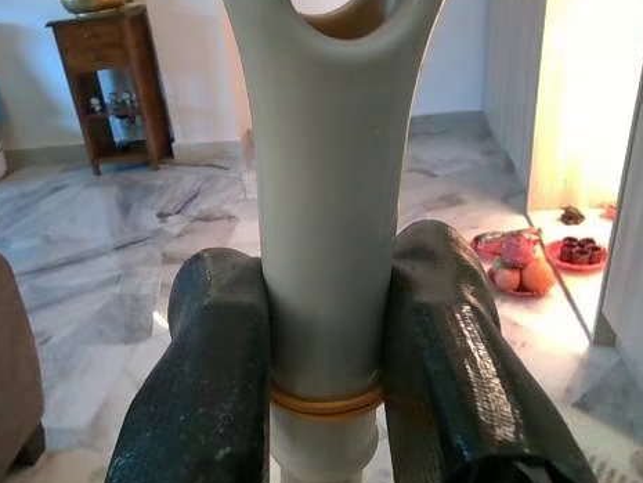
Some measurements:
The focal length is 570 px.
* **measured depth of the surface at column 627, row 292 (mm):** 1081
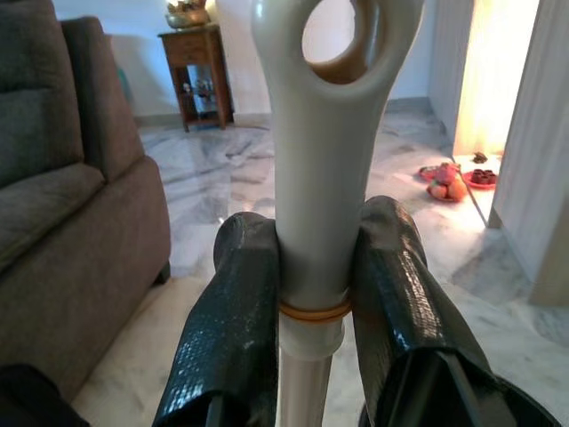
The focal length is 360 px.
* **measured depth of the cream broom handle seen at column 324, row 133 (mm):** 66
